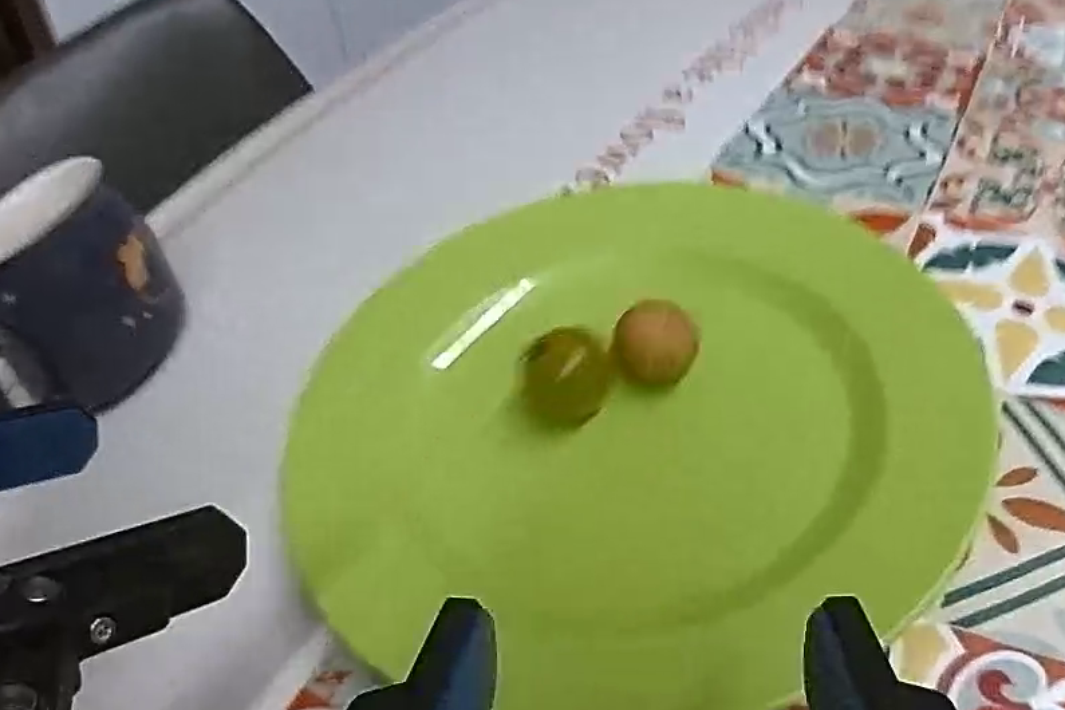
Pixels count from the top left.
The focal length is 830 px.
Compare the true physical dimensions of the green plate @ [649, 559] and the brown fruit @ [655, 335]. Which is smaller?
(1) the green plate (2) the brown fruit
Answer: 2
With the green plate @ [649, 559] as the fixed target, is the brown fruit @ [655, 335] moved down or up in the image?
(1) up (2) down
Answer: 2
